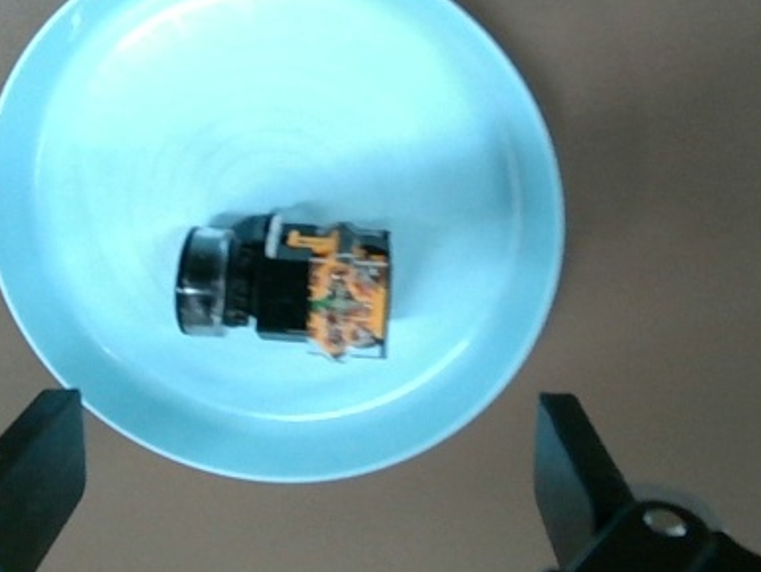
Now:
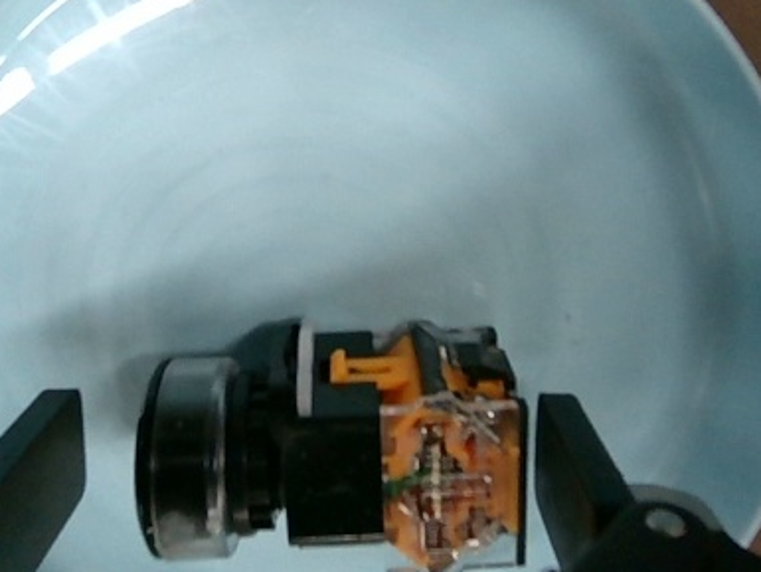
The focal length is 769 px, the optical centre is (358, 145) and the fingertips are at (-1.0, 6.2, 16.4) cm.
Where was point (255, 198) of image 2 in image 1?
[256, 140]
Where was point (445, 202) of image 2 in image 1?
[366, 153]
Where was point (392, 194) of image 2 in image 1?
[336, 146]
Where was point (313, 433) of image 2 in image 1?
[273, 268]
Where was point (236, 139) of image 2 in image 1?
[248, 104]
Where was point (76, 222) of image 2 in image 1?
[150, 143]
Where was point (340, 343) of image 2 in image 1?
[297, 228]
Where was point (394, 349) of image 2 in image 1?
[328, 235]
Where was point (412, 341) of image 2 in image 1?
[338, 232]
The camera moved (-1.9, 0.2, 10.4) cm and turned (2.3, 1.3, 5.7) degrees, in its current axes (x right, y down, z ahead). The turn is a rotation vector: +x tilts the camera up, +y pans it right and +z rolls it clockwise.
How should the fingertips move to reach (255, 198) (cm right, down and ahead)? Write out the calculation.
Same point in image 1: (256, 140)
Lens distortion: small
Corrected for the turn = (256, 140) rotated by (-2.3, -1.3, -5.7) degrees = (240, 182)
Shift in y = 182 - 198 = -16 px
Pixels from centre = 182 - 145 = 37 px
Depth = (focal length × move down - pixels from centre × move ahead) / shift = (769 × 0.2 - 37 × 10.4) / (-16) = (153.8 - 384.8) / (-16) = -231 / (-16) = 14.4 cm
Right of the camera = (x - centre x) × depth / focal length = (255 - 358) × 14.4 / 769 = -1.9 cm
Down from the camera = (y - centre y) × depth / focal length = (198 - 145) × 14.4 / 769 = 1.0 cm
From the fingertips = (right, down, depth) - fingertips = (-1.9, 1.0, 14.4) - (-1.0, 6.2, 16.4) = (-0.9, -5.2, -2.0) cm
Between the fingers? no
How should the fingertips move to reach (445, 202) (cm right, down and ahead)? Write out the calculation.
Same point in image 1: (366, 153)
Lens distortion: small
Corrected for the turn = (366, 153) rotated by (-2.3, -1.3, -5.7) degrees = (351, 184)
Shift in x = 351 - 445 = -94 px
Pixels from centre = 351 - 358 = -7 px
Depth = (focal length × move right - pixels from centre × move ahead) / shift = (769 × (-1.9) - (-7) × 10.4) / (-94) = (-1461.1 - (-72.8)) / (-94) = -1388.3 / (-94) = 14.8 cm
Right of the camera = (x - centre x) × depth / focal length = (445 - 358) × 14.8 / 769 = 1.7 cm
Down from the camera = (y - centre y) × depth / focal length = (202 - 145) × 14.8 / 769 = 1.1 cm
From the fingertips = (right, down, depth) - fingertips = (1.7, 1.1, 14.8) - (-1.0, 6.2, 16.4) = (2.7, -5.1, -1.6) cm
Between the fingers? no
